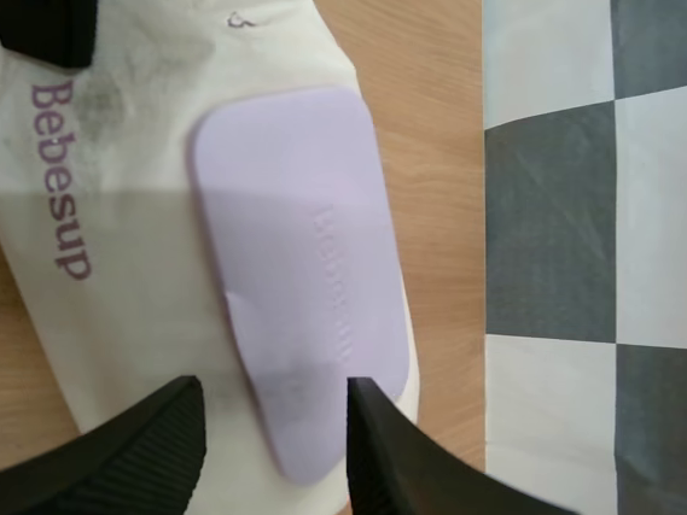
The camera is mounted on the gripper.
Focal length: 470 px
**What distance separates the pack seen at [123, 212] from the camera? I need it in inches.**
4.7 inches

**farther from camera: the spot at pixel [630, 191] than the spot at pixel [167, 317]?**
Yep

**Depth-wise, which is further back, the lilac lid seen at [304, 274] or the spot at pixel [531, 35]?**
The spot at pixel [531, 35]

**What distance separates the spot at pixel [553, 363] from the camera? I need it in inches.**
12.5 inches

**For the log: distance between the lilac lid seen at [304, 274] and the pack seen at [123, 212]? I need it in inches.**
2.1 inches

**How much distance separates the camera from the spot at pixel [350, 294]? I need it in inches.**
6.2 inches

